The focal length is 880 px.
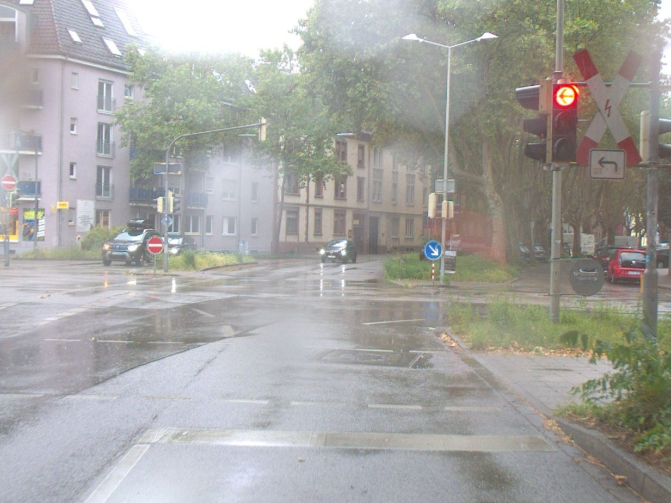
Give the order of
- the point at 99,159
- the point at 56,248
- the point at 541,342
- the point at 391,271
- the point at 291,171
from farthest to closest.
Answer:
1. the point at 291,171
2. the point at 99,159
3. the point at 56,248
4. the point at 391,271
5. the point at 541,342

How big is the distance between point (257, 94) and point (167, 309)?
1178 inches

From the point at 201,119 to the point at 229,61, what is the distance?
6.49 m

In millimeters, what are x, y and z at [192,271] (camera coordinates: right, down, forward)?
(-6042, 795, 37062)

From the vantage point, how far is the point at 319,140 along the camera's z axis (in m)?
69.9

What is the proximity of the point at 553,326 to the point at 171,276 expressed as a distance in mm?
21331

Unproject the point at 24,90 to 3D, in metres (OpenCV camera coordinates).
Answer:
(-19.40, -9.61, 54.86)

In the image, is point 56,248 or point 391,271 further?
point 56,248

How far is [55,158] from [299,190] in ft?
90.0

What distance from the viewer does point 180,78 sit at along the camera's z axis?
54.1m

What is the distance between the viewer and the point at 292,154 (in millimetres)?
70485

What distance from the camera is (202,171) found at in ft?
185

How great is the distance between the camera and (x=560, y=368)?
408 inches

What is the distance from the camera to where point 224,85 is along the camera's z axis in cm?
5534

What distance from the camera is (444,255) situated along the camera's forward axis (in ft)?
99.6

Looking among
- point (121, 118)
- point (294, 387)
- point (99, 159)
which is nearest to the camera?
point (294, 387)

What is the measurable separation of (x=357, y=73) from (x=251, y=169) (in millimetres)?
36997

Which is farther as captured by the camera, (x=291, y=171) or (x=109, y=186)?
(x=291, y=171)

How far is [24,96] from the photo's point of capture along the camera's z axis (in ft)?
180

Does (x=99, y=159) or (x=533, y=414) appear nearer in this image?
(x=533, y=414)

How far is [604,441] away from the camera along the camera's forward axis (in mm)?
6299

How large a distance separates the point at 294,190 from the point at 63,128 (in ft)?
85.9

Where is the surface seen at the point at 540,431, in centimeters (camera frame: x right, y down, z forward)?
(164, 137, 703)
